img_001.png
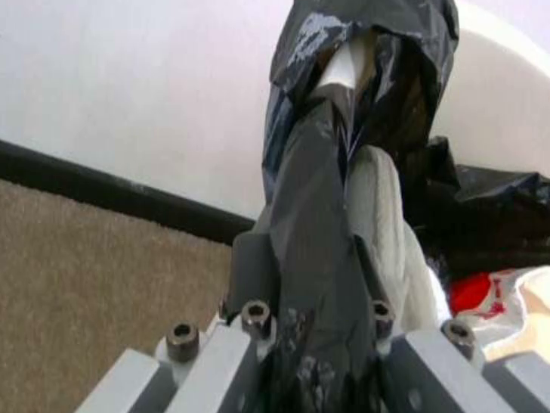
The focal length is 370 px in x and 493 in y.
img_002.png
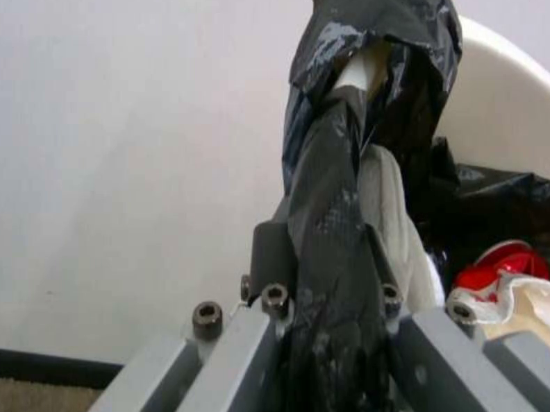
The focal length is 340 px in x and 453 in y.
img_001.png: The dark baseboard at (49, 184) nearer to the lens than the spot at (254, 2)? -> Nope
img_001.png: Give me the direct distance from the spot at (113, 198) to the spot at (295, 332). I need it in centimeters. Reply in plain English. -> Estimated: 39.9 cm.
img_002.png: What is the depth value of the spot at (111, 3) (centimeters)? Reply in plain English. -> 29.0 cm or so.
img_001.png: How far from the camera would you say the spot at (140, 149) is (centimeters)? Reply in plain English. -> 39.1 cm, roughly.
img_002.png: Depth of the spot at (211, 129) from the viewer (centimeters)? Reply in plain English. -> 34.3 cm from the camera.
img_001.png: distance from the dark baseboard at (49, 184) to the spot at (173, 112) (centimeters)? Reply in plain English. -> approx 17.3 cm
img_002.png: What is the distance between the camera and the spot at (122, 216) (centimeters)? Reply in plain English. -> Approximately 37.3 cm.
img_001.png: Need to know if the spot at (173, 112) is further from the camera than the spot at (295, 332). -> Yep
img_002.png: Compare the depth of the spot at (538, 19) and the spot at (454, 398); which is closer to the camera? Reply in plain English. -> Should be the spot at (454, 398).
